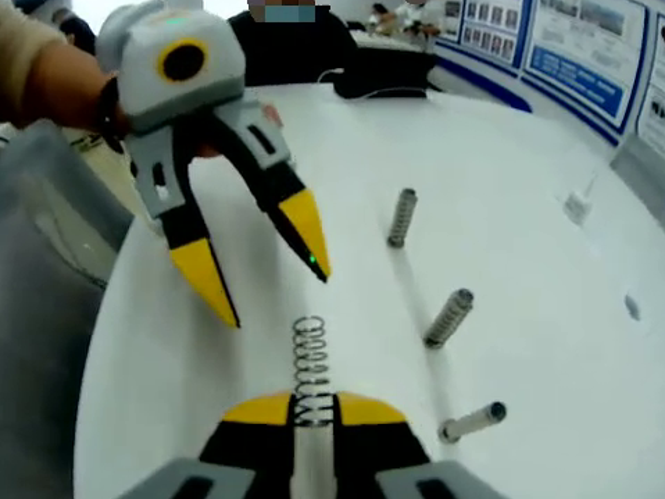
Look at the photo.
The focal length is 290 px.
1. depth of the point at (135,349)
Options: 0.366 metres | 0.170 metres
0.170 metres
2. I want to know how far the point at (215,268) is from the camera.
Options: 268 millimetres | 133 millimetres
133 millimetres
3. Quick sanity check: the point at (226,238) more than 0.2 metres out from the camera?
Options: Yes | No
Yes
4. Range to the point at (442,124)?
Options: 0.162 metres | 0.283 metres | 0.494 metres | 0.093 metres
0.494 metres
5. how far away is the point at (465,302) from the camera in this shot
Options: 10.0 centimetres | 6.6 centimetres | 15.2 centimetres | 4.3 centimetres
15.2 centimetres
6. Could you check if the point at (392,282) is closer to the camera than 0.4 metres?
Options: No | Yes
Yes
